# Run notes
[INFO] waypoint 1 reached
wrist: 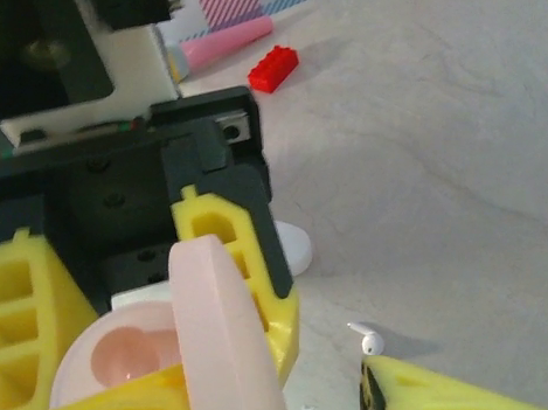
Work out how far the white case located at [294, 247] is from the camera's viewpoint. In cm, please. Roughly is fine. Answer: Roughly 37 cm.
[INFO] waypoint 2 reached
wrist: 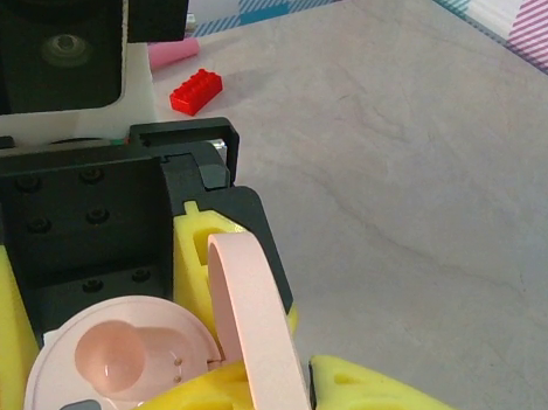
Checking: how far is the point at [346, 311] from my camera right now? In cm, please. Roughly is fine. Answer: Looks like 37 cm.
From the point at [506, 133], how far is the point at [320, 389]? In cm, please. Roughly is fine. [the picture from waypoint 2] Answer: Looks like 52 cm.
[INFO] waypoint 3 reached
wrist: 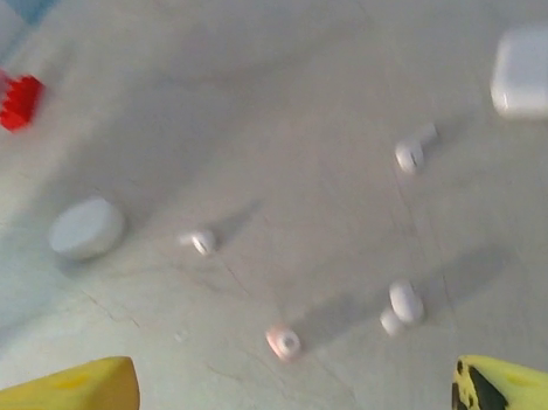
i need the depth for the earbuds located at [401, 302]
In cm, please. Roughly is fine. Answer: Estimated at 23 cm.
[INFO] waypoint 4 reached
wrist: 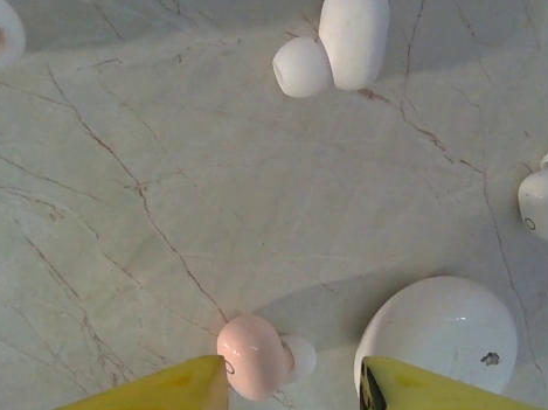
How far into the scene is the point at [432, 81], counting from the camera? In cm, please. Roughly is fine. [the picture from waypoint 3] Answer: Its depth is about 31 cm.
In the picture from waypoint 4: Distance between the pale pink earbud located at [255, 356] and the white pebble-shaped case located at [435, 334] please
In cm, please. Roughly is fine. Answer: approx 5 cm
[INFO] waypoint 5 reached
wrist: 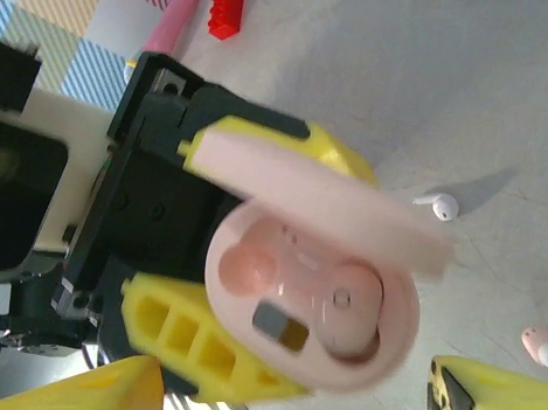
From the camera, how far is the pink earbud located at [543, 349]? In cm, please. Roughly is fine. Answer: Maybe 23 cm.
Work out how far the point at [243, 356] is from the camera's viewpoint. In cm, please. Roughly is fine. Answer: That's 12 cm.
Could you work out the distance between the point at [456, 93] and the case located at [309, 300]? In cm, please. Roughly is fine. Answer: ~25 cm
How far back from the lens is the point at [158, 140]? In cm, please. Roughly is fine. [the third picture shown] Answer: About 41 cm from the camera.
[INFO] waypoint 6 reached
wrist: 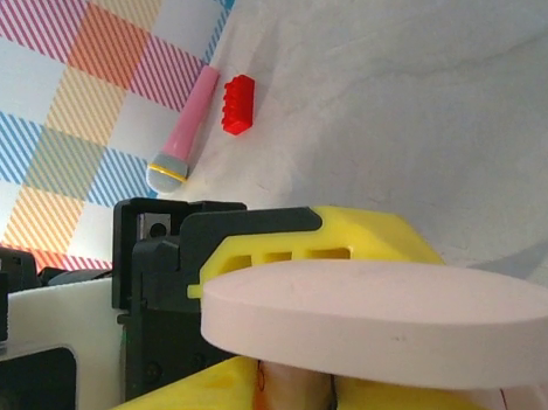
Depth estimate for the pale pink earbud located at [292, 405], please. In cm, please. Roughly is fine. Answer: The depth is 8 cm.
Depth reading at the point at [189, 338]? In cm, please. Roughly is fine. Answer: Around 14 cm.
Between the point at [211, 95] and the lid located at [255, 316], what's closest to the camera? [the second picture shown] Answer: The lid located at [255, 316] is in front.
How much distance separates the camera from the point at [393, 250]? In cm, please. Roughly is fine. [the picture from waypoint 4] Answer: About 13 cm.
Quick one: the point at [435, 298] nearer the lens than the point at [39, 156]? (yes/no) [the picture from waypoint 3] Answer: Yes.
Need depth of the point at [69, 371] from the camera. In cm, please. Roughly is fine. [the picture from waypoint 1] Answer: The point at [69, 371] sits about 10 cm away.
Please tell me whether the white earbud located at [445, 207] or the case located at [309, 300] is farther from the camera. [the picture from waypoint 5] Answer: It would be the white earbud.
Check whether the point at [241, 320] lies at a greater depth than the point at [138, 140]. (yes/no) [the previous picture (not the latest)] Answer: No.
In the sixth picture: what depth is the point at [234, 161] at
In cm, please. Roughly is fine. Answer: It's roughly 54 cm from the lens.
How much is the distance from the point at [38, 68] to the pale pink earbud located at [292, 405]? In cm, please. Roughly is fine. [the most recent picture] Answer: Just about 63 cm.
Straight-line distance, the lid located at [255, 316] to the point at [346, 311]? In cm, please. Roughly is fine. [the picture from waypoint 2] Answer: Approximately 31 cm.
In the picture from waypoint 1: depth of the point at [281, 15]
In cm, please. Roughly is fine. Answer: Estimated at 65 cm.
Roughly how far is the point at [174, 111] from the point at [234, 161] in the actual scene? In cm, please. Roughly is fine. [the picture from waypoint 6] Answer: It's about 22 cm.
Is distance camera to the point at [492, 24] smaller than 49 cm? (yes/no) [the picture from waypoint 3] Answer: Yes.
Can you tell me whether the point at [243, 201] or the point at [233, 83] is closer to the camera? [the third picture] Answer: Pretty sure it's the point at [243, 201].
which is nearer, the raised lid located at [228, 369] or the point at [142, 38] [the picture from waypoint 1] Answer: It's the raised lid located at [228, 369].
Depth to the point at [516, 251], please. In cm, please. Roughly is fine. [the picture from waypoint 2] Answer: Its depth is about 40 cm.
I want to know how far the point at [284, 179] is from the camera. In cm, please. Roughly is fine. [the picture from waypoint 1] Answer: 46 cm or so.
